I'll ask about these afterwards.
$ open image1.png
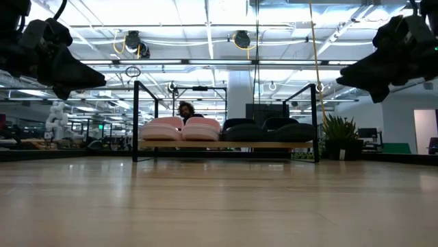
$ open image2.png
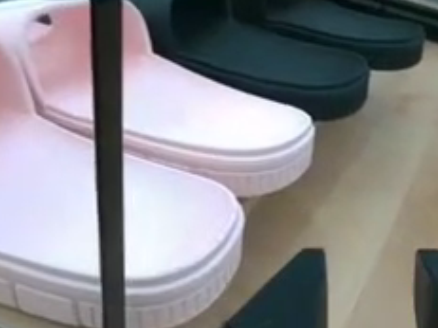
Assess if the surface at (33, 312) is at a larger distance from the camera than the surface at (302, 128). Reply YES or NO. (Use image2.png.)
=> NO
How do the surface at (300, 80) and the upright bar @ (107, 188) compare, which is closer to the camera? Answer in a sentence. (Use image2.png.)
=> Between the upright bar @ (107, 188) and the surface at (300, 80), the nearer to the camera turns out to be the upright bar @ (107, 188).
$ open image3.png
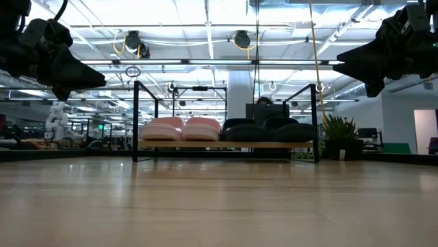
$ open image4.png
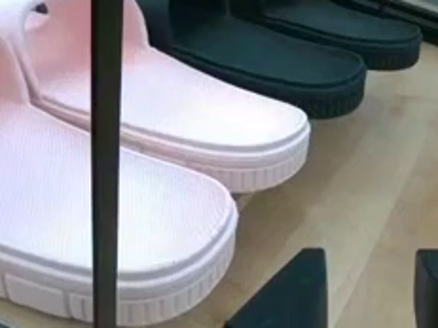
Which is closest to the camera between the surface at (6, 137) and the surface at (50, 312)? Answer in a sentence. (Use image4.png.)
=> The surface at (6, 137) and the surface at (50, 312) differ in depth, and the closer of them is the surface at (50, 312).
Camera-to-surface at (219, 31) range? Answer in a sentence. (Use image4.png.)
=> The distance from the camera to the surface at (219, 31) is 42.7cm.
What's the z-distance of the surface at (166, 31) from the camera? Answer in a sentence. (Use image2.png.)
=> Seen from the camera, the surface at (166, 31) lies at a depth of 38.6cm.
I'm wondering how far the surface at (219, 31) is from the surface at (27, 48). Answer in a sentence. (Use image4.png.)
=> distance from the surface at (27, 48) to the surface at (219, 31) is roughly 14.8cm
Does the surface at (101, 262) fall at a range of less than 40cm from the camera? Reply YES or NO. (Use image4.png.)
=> YES
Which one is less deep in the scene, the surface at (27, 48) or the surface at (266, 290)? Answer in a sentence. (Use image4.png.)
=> In the comparison between the surface at (27, 48) and the surface at (266, 290), the closer to the camera is the surface at (266, 290).
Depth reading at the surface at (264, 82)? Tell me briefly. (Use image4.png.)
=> The camera is separated from the surface at (264, 82) by 37.3cm.
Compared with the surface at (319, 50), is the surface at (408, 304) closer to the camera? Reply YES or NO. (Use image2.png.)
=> YES
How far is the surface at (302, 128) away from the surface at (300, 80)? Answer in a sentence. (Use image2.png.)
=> The segment joining the surface at (302, 128) and the surface at (300, 80) has a length of 7.1cm.
